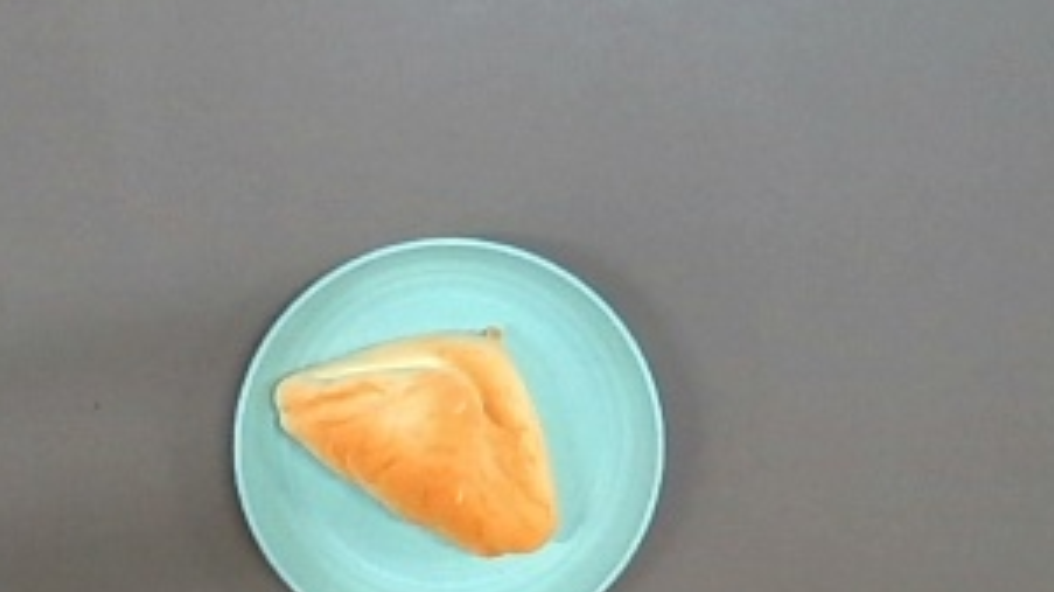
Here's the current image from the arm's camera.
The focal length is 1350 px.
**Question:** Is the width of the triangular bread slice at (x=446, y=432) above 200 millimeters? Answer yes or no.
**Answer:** no

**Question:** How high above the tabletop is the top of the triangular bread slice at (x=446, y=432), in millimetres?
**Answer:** It reaches 44 millimeters.

